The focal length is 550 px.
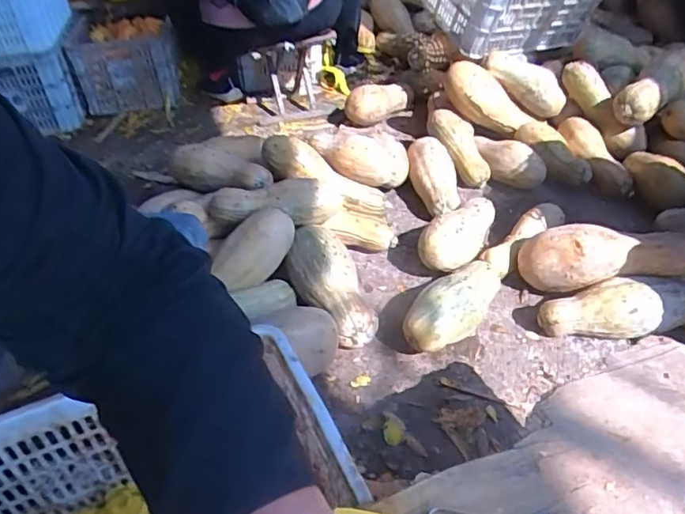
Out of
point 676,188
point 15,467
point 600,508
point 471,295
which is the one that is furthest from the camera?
point 676,188

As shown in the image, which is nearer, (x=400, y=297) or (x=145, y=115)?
(x=400, y=297)

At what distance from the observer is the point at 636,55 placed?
1864 millimetres

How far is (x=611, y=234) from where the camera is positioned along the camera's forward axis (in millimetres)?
1126

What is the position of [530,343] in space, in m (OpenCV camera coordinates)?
(0.388, 0.179, 1.115)

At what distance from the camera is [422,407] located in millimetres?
1006

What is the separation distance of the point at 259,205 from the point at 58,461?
597 millimetres

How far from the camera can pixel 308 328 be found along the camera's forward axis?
3.301 ft

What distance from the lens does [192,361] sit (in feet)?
0.922

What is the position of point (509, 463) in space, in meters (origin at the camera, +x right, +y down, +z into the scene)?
(0.188, 0.233, 0.609)

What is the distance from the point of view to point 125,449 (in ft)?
0.981

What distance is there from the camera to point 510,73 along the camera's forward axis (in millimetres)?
1585

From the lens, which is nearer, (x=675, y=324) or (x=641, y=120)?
(x=675, y=324)

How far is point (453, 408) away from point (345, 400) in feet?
0.654

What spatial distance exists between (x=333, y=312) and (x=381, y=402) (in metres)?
0.196

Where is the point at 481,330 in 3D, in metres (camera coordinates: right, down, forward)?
(0.294, 0.156, 1.145)

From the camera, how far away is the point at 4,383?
1.061m

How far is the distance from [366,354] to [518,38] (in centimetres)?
119.6

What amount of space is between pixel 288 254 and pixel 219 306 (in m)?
0.849

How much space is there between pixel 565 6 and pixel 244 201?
134.6 centimetres

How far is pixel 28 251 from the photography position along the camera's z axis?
267 mm

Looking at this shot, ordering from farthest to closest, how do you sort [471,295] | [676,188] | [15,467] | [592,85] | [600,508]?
[592,85]
[676,188]
[471,295]
[15,467]
[600,508]

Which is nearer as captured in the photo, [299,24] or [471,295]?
[471,295]
